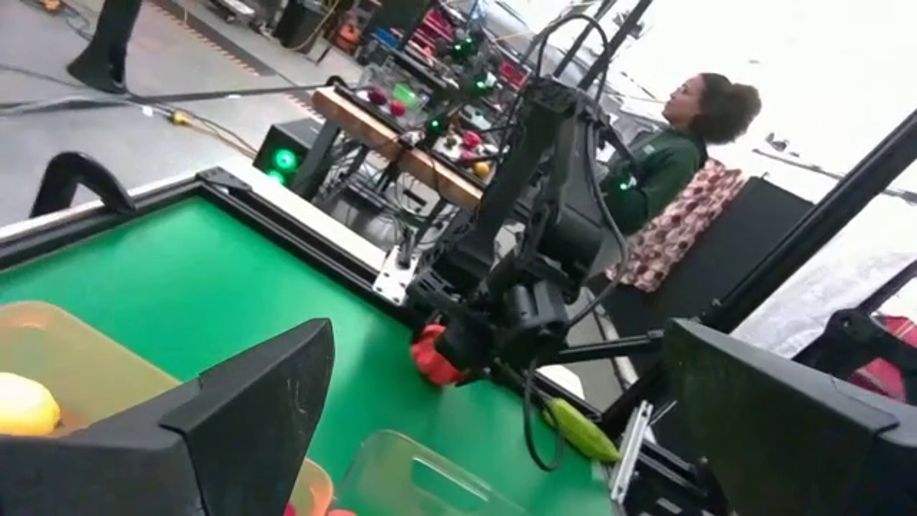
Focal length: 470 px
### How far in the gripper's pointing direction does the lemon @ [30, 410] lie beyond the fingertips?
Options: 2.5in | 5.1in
5.1in

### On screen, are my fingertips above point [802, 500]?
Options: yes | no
yes

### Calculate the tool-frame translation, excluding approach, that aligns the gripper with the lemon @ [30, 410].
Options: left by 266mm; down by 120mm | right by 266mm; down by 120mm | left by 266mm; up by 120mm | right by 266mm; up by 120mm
left by 266mm; down by 120mm

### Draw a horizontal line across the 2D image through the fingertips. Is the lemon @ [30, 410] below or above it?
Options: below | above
below

